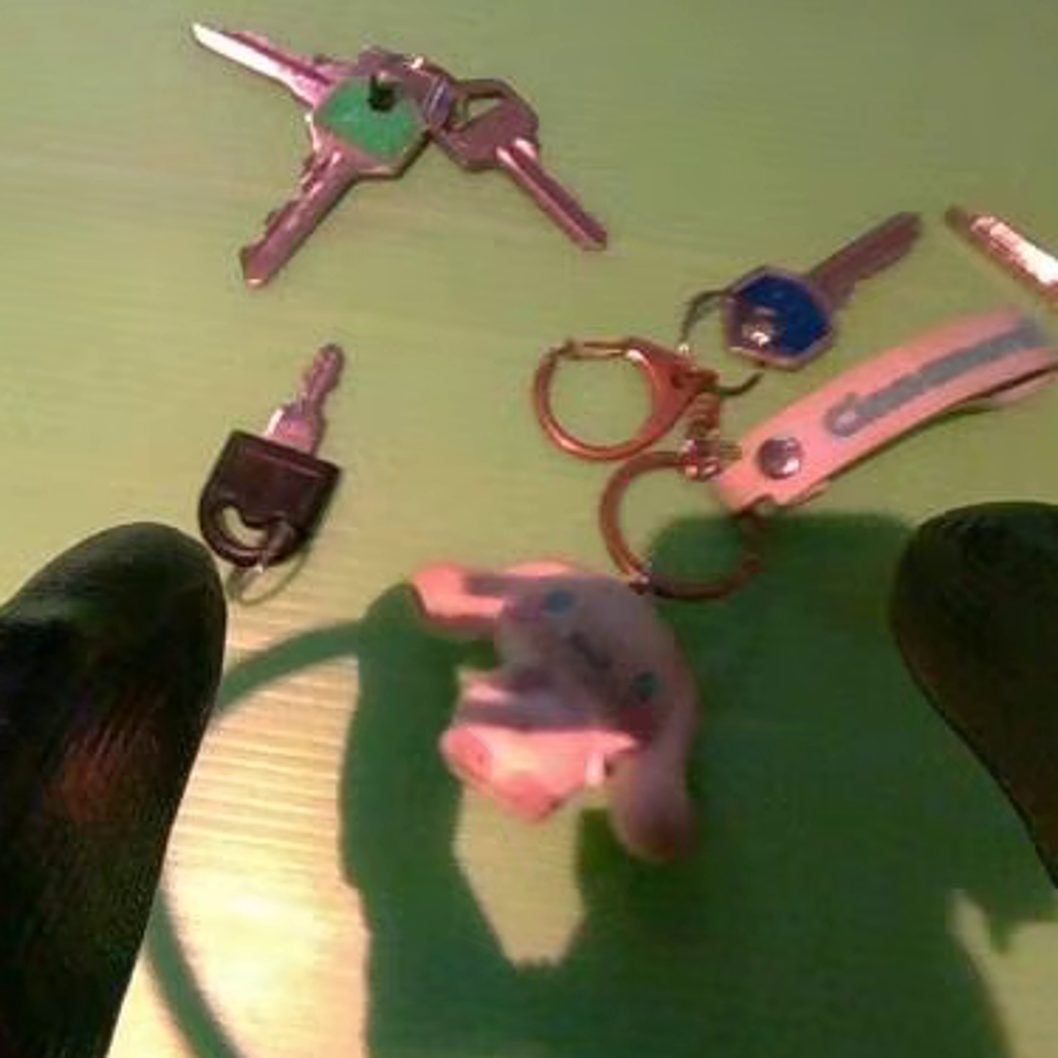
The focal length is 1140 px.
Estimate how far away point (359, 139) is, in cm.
21.1
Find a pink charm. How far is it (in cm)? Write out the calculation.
Pixel: (565, 698)
Edges: (555, 565), (555, 811)
Span in the image = 811 - 565 = 246 px
Physical span ≈ 3.6 cm
Depth = focal length · physical span / span in the image = 1140 · 3.6 / 246 = 16.7 cm
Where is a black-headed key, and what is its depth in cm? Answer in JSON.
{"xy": [269, 483], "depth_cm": 18.7}
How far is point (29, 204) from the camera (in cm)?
20.7
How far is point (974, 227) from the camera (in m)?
0.21
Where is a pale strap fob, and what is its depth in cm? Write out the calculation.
Pixel: (890, 402)
Edges: (717, 491), (1038, 326)
Span in the image = √((1038 - 717)² + (491 - 326)²) = 361 px
Physical span ≈ 6.2 cm
Depth = focal length · physical span / span in the image = 1140 · 6.2 / 361 = 19.6 cm
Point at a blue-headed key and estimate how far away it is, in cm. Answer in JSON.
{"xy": [791, 314], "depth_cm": 20.2}
